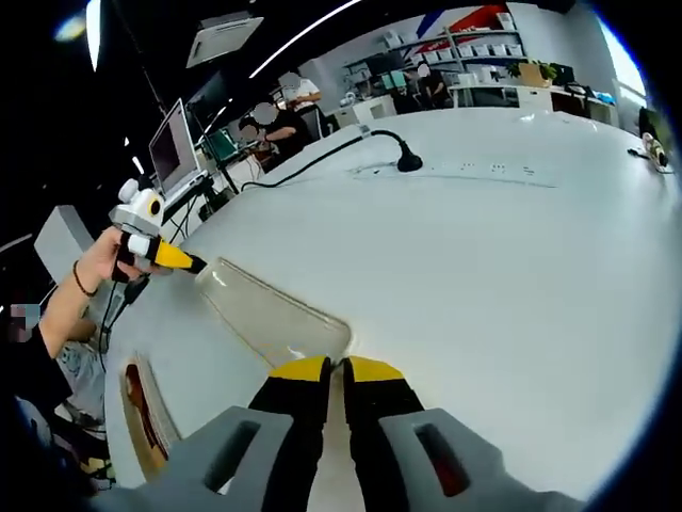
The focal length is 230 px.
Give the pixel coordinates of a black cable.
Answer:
(322,157)

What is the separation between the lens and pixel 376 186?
285 millimetres

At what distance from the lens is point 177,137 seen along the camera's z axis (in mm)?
452

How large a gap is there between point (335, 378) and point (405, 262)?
96 millimetres

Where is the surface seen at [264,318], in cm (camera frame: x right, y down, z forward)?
(-6.1, 5.3, 17.4)

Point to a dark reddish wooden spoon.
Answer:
(135, 392)

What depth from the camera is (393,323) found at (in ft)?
0.425

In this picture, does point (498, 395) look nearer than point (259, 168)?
Yes

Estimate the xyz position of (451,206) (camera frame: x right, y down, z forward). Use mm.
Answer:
(108, -46, 193)

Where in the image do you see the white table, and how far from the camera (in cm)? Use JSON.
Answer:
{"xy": [512, 277], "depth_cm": 11.4}

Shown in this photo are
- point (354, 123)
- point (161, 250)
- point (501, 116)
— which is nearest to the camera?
point (161, 250)

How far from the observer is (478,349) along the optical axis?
0.094 metres

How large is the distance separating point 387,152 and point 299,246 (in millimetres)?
273

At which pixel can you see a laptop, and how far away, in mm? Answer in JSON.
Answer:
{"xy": [171, 148], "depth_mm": 491}

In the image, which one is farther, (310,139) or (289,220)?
(310,139)

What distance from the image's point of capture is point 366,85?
3.328 metres

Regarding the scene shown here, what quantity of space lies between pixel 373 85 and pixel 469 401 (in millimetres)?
4382

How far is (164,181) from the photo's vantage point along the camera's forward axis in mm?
596

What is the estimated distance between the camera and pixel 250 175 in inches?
70.90

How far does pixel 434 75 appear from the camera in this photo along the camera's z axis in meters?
2.662

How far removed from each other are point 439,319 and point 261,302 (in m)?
0.148
